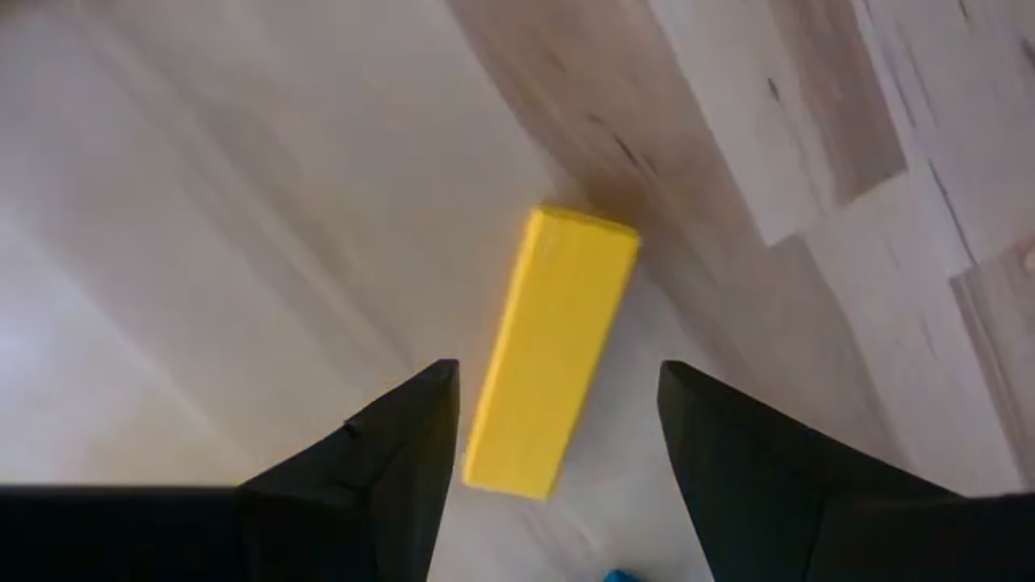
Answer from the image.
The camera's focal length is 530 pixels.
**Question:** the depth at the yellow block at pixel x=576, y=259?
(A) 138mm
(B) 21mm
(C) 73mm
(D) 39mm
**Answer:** A

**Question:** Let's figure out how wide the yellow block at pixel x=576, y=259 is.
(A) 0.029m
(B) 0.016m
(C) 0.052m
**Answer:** A

